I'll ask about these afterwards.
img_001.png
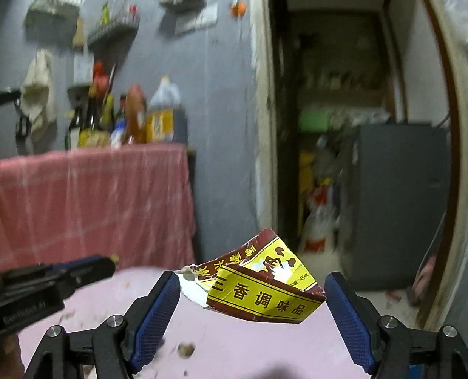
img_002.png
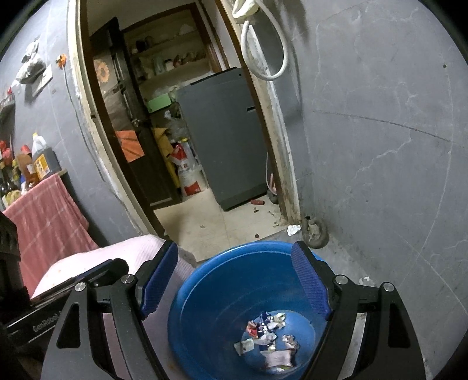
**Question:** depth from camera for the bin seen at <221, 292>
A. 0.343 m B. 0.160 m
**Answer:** A.

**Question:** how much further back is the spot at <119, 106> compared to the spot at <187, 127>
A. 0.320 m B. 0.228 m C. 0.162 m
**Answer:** B.

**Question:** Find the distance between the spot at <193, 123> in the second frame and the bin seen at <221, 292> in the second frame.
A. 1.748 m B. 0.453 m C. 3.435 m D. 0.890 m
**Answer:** D.

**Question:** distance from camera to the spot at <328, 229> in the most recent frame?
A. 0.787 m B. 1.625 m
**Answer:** A.

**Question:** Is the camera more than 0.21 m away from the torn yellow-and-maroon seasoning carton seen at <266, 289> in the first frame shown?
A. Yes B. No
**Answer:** B.

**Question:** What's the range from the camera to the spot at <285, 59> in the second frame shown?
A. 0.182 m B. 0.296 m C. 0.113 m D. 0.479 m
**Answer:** D.

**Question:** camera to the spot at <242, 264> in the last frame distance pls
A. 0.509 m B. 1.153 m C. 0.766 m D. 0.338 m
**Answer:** D.

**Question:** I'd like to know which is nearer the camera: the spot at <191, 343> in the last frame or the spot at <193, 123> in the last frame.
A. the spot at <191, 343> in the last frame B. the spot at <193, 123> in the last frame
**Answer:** A.

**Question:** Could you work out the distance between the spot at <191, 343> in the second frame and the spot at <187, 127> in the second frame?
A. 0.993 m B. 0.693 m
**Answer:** A.

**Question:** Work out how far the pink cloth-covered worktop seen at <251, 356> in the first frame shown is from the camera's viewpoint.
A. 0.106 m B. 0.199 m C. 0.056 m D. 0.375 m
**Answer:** B.

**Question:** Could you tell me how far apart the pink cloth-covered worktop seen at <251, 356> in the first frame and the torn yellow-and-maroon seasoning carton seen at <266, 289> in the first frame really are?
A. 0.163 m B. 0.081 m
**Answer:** A.

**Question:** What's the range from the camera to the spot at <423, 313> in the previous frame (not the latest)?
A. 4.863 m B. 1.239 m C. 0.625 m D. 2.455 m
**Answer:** C.

